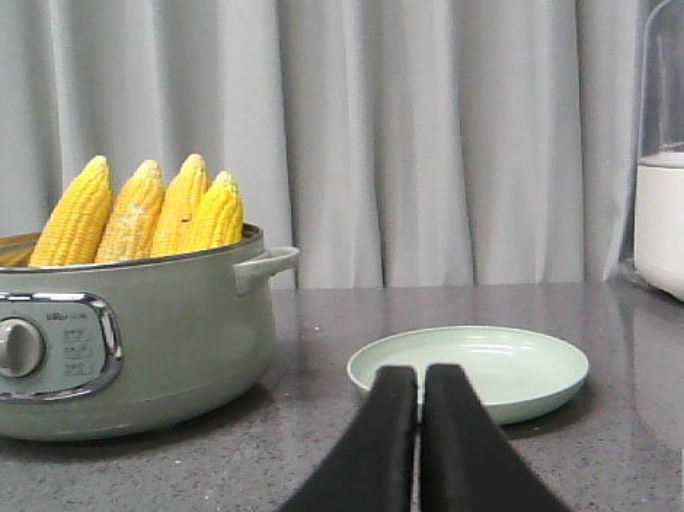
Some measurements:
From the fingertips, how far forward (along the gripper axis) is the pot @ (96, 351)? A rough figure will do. About 33 cm.
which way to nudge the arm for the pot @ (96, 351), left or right Left.
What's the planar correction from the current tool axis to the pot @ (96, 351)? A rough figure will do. 21 cm left and 17 cm down.
